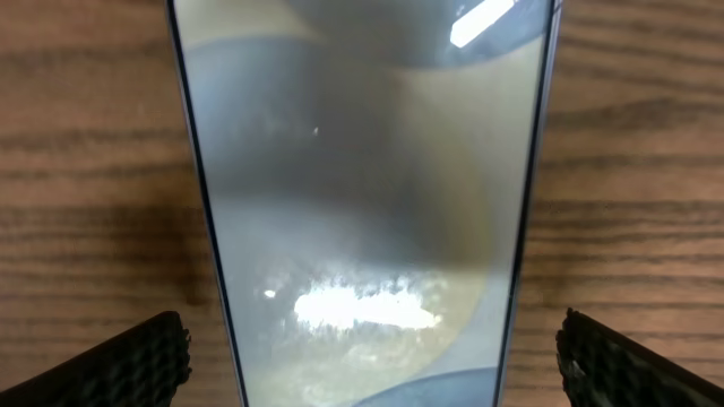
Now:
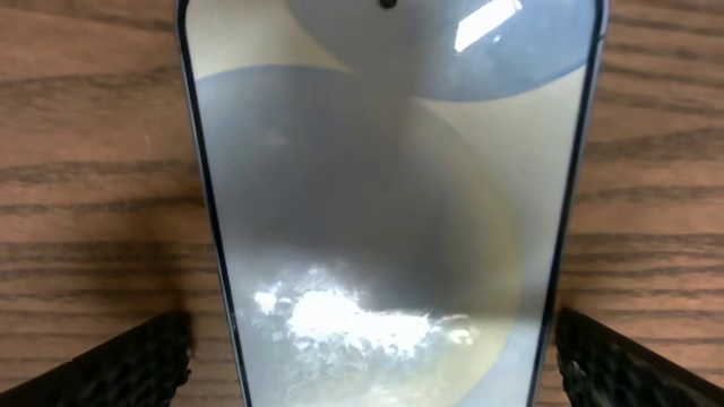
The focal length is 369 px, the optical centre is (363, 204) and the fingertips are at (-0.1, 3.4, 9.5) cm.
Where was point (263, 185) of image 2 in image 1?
[250, 153]
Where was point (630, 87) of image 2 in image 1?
[592, 58]
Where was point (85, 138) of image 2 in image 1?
[83, 107]
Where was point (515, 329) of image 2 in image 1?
[486, 284]
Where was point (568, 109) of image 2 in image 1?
[529, 76]
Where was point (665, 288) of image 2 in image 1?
[630, 254]
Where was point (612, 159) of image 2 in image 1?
[577, 129]
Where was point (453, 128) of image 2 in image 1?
[421, 95]
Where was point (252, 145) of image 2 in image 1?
[239, 114]
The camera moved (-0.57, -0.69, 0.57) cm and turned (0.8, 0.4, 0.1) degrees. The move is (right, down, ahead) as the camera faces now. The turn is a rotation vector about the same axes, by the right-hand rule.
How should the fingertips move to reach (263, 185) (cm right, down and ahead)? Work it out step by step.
In image 1: (250, 153)
Lens distortion: small
Without the rotation = (250, 153) rotated by (-0.8, -0.4, -0.1) degrees = (247, 158)
Disparity in y = 158 - 185 = -27 px
Pixels from centre = 158 - 204 = -46 px
Depth = (focal length * move down - pixels from centre * move ahead) / disparity = (369 * (-0.69) - (-46) * 0.57) / (-27) = (-254.61 - (-26.22)) / (-27) = -228.39 / (-27) = 8.5 cm
Right of the camera = (x - centre x) * depth / focal length = (263 - 363) * 8.5 / 369 = -2.3 cm
Down from the camera = (y - centre y) * depth / focal length = (185 - 204) * 8.5 / 369 = -0.4 cm
Offset = (right, down, depth) - fingertips = (-2.3, -0.4, 8.5) - (-0.1, 3.4, 9.5) = (-2.2, -3.8, -1.0) cm
Is that point where the fingertips would close? no
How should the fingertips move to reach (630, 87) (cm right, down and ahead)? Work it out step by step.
In image 1: (592, 58)
Lens distortion: small
Without the rotation = (592, 58) rotated by (-0.8, -0.4, -0.1) degrees = (587, 64)
Disparity in x = 587 - 630 = -43 px
Pixels from centre = 587 - 363 = 224 px
Depth = (focal length * move right - pixels from centre * move ahead) / disparity = (369 * (-0.57) - 224 * 0.57) / (-43) = (-210.33 - 127.68) / (-43) = -338.01 / (-43) = 7.9 cm
Right of the camera = (x - centre x) * depth / focal length = (630 - 363) * 7.9 / 369 = 5.7 cm
Down from the camera = (y - centre y) * depth / focal length = (87 - 204) * 7.9 / 369 = -2.5 cm
Offset = (right, down, depth) - fingertips = (5.7, -2.5, 7.9) - (-0.1, 3.4, 9.5) = (5.8, -5.9, -1.6) cm
Is that point where the fingertips would close? no
